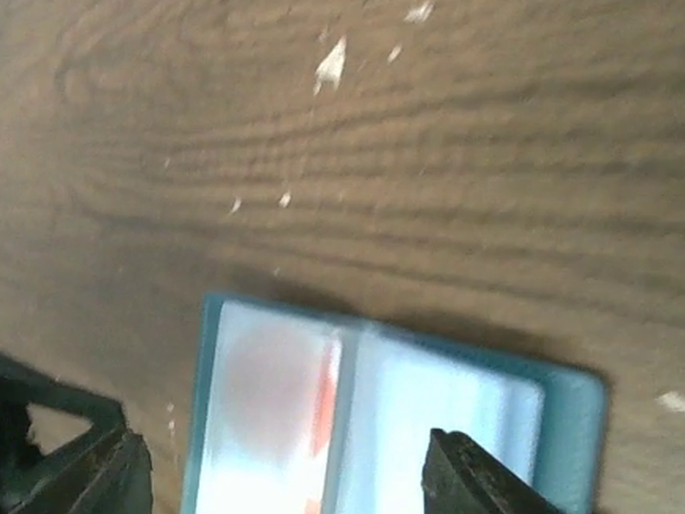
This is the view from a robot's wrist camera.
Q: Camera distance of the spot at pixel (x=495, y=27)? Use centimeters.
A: about 20.1 cm
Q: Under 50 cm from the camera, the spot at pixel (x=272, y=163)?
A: yes
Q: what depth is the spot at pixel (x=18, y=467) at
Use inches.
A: about 10.0 in
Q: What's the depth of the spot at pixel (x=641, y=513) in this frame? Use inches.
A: about 6.5 in
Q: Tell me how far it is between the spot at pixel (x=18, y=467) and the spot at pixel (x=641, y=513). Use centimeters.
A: about 23.5 cm
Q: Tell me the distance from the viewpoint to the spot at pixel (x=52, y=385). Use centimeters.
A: about 24.3 cm
